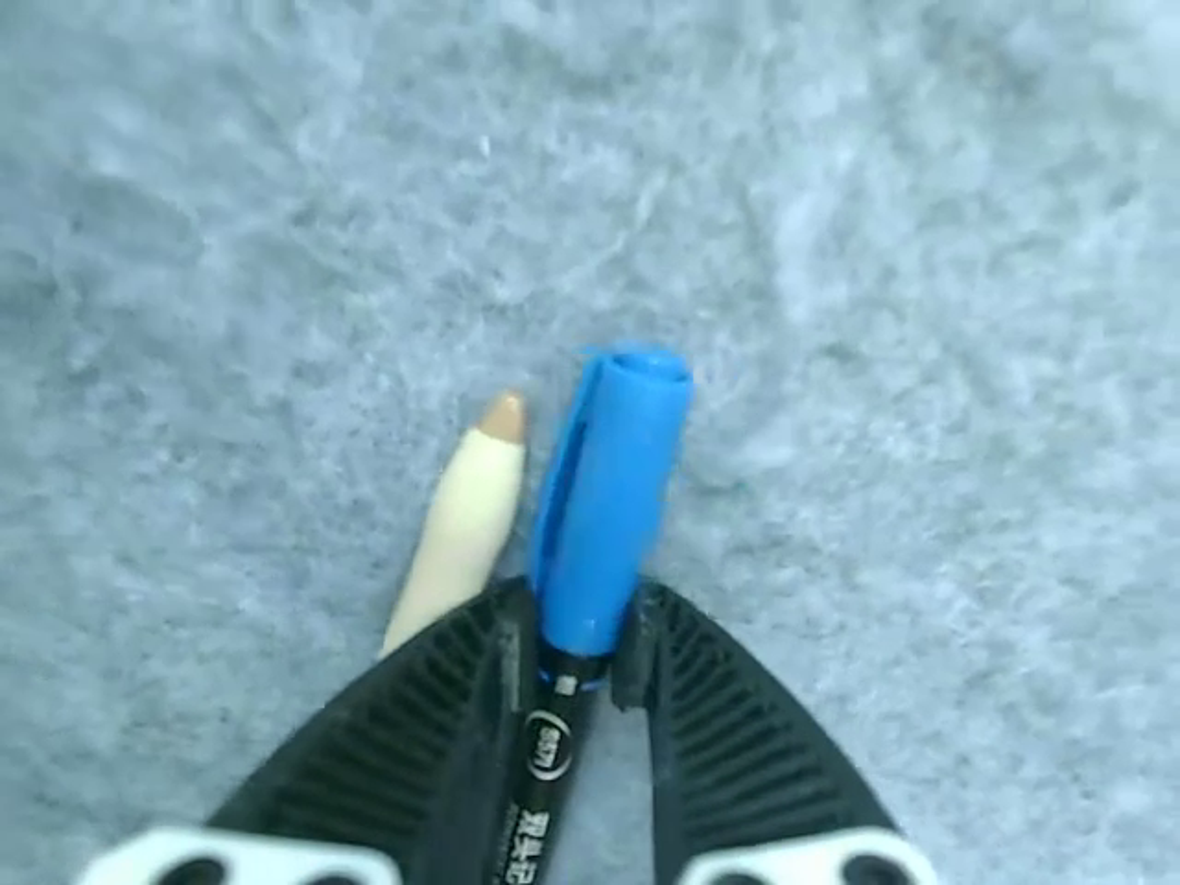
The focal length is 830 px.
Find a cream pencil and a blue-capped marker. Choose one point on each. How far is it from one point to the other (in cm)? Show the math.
Cream pencil: at (463, 519), depth: about 10.8 cm
Blue-capped marker: at (609, 480), depth: about 10.0 cm
Offset across the image: about 2.0 cm
Depth offset = 10.8 - 10.0 = 0.8 cm
Distance = sqrt(offset across the image^2 + depth offset^2) = sqrt(2.0^2 + 0.8^2) = 2.2 cm
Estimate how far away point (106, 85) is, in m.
0.095
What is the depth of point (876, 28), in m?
0.092
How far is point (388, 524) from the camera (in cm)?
11.6
